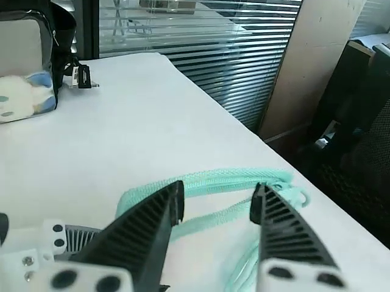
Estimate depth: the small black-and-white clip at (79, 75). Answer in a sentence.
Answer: In camera coordinates, the small black-and-white clip at (79, 75) has a depth of 441 mm.
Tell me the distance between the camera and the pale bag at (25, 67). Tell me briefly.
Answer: The pale bag at (25, 67) sits 378 mm from the camera.
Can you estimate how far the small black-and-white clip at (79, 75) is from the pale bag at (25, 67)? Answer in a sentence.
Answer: A string stretched from the pale bag at (25, 67) to the small black-and-white clip at (79, 75) would measure 79 mm.
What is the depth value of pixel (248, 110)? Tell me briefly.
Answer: Pixel (248, 110) appears at a camera distance of 1167 mm.
